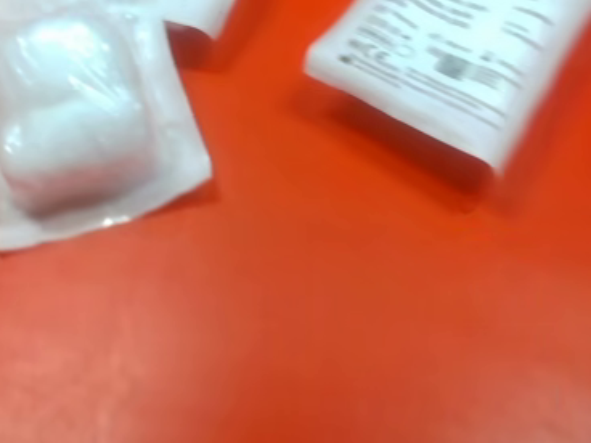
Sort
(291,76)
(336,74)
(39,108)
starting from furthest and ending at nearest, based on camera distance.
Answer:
(291,76), (336,74), (39,108)

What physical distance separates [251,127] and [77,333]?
87 millimetres

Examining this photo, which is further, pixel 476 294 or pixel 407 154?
pixel 407 154

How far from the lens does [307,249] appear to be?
0.300 meters

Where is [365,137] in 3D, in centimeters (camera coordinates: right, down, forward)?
(2.3, -2.7, 31.9)

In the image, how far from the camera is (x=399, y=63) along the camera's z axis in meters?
0.301

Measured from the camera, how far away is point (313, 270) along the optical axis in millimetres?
296

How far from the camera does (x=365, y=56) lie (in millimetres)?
301

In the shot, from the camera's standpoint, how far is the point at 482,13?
0.310 m

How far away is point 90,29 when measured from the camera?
28.5cm

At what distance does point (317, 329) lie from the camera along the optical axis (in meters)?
0.288

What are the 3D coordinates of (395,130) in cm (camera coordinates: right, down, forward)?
(3.3, -3.0, 32.1)

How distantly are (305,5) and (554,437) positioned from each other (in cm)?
16.6

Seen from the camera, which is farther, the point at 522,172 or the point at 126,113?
the point at 522,172

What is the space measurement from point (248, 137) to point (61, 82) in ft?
0.218

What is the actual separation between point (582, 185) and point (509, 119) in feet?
0.122

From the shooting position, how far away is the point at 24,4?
0.310m

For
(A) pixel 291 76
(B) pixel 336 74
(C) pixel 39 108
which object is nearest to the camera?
(C) pixel 39 108

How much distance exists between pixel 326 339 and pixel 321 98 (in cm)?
8.5

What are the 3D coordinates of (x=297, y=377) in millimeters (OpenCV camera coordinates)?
(1, 44, 281)

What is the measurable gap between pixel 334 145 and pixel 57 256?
0.311 ft

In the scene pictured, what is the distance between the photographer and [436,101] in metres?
0.295

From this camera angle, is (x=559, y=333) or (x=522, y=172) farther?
(x=522, y=172)
